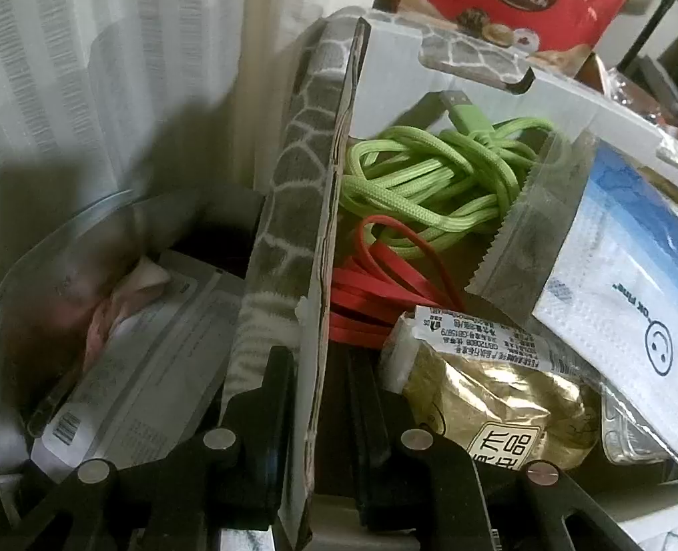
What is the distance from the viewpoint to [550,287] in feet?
0.33

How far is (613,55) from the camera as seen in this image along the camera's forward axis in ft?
2.73

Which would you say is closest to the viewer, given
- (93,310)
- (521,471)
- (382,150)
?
(521,471)

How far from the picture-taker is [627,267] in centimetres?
10.7

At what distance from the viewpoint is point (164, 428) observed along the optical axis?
0.35m

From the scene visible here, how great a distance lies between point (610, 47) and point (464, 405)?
1.21 meters

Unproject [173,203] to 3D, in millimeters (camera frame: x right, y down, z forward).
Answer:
(-183, -79, 428)

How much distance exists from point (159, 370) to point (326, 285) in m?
0.35

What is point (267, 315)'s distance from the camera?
0.15m

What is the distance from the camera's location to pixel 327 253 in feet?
0.33

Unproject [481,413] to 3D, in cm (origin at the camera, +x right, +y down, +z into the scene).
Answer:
(3.9, 3.8, 10.3)

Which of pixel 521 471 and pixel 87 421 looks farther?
pixel 87 421

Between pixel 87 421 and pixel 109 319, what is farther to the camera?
pixel 109 319

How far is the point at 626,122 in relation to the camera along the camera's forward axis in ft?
0.53

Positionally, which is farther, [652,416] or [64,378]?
[64,378]

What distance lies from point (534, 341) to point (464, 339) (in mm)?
22

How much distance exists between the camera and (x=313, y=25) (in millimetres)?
272

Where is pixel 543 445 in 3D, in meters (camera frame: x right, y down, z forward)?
(0.062, 0.051, 0.106)

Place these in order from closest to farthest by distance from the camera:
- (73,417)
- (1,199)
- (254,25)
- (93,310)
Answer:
(1,199)
(254,25)
(73,417)
(93,310)

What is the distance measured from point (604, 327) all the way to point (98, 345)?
45.9 centimetres

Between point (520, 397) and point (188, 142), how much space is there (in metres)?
0.36

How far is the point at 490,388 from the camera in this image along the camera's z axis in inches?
4.03

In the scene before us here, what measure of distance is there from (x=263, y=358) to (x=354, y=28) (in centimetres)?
21.9
